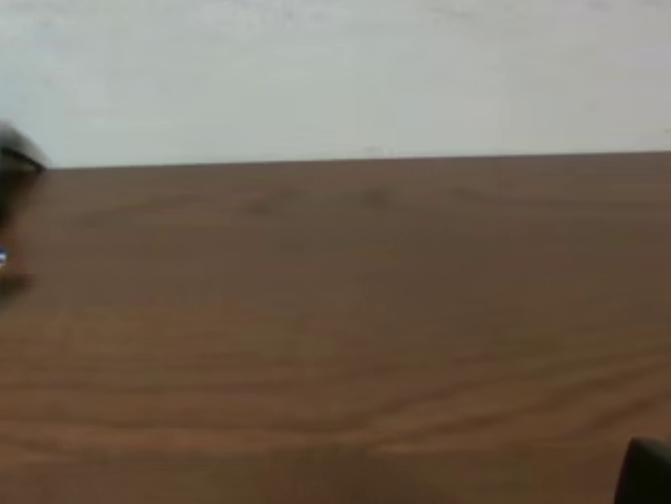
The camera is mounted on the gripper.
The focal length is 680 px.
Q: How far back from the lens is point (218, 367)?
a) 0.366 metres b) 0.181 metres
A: a
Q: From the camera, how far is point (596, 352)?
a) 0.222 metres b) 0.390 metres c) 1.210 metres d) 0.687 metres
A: b
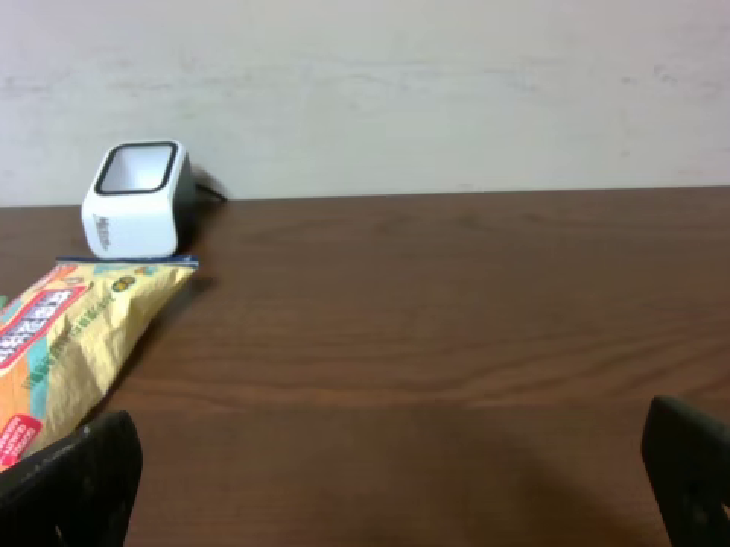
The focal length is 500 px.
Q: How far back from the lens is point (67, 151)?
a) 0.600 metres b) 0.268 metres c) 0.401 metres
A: a
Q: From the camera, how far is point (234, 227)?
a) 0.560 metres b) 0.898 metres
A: a
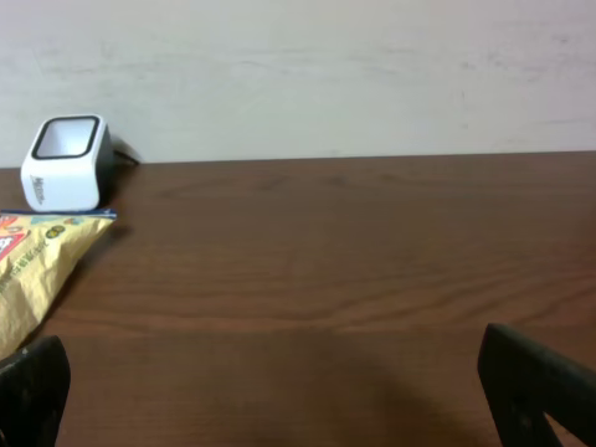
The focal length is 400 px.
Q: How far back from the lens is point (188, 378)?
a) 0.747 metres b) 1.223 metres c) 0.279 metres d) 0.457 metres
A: c
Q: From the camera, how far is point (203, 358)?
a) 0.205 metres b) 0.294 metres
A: b
